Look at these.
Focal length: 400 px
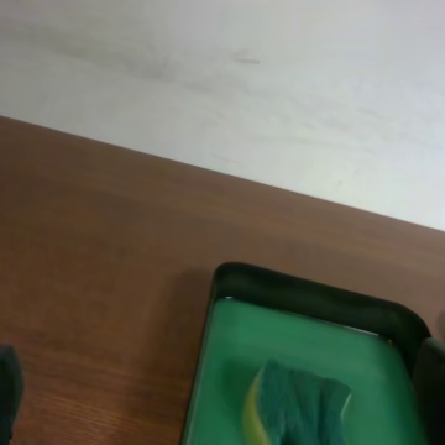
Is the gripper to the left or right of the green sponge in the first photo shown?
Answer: left
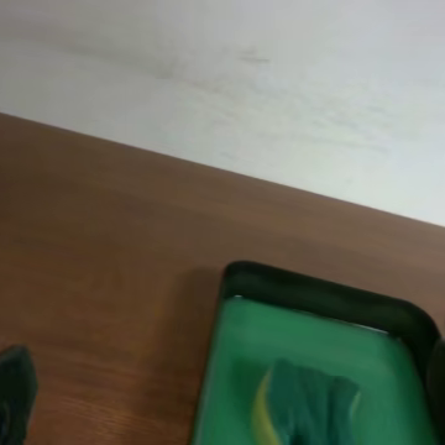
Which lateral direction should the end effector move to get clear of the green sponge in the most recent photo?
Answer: left
